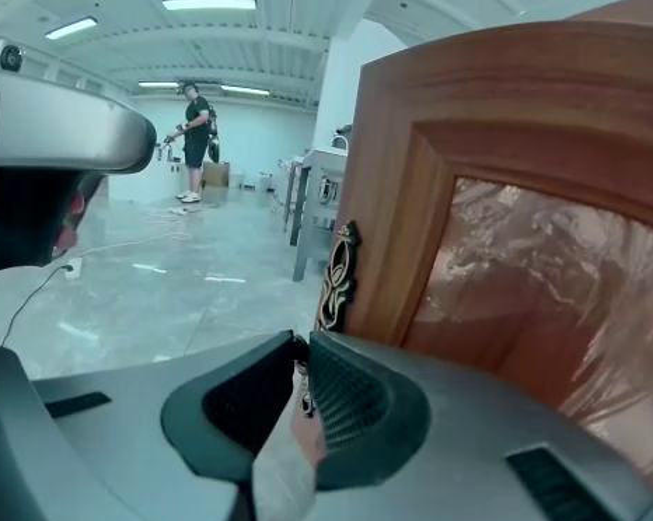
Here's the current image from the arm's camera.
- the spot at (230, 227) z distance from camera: 106.1 inches.
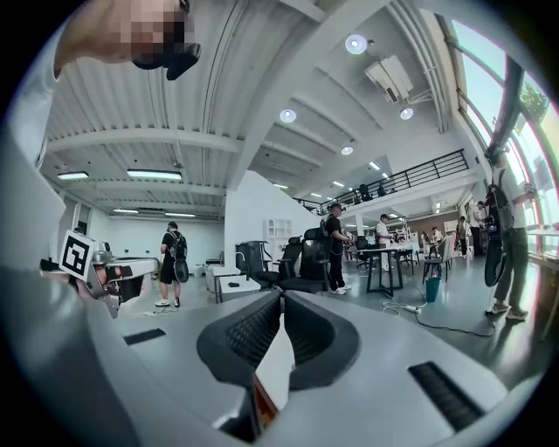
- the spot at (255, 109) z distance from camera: 68.2 inches.
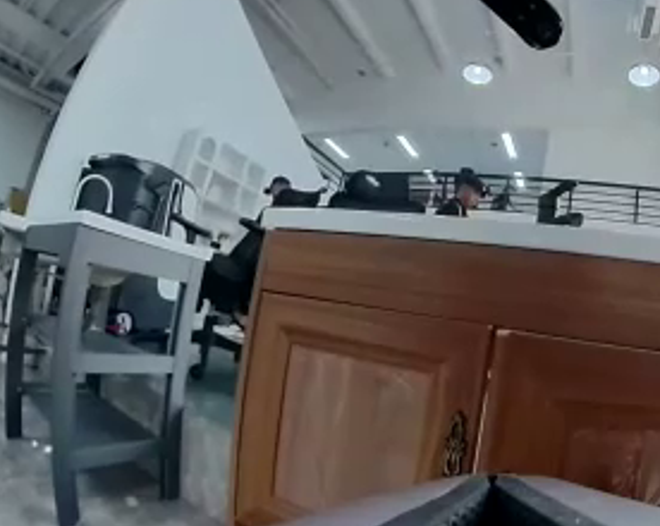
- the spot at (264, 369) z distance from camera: 21.3 inches.
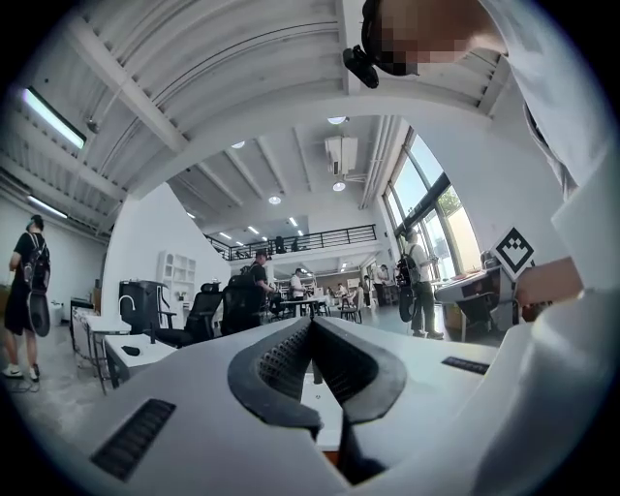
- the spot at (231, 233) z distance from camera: 396.4 inches.
